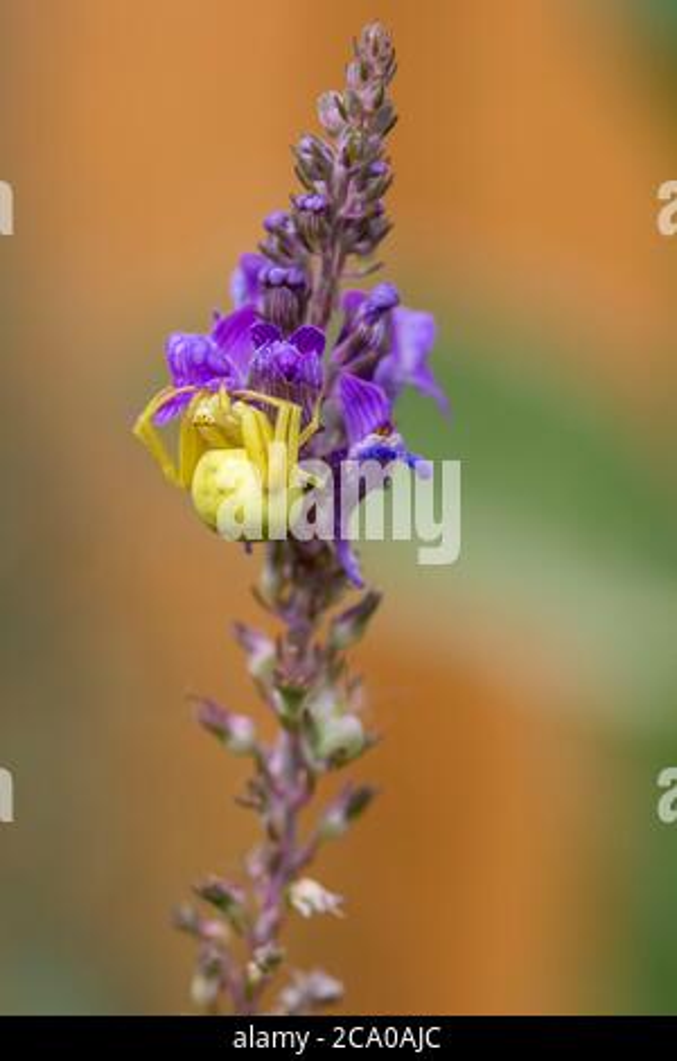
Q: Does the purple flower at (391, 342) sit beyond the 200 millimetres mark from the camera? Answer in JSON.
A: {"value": false}
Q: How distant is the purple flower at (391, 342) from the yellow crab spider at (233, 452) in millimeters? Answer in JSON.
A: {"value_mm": 19}
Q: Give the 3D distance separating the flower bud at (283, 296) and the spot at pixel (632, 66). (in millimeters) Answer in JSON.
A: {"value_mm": 45}
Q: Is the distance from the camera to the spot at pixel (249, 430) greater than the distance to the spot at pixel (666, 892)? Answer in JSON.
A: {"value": false}
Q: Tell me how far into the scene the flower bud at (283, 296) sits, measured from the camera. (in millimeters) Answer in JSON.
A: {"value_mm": 139}
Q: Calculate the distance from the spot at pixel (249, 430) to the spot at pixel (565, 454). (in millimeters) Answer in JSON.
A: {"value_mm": 41}
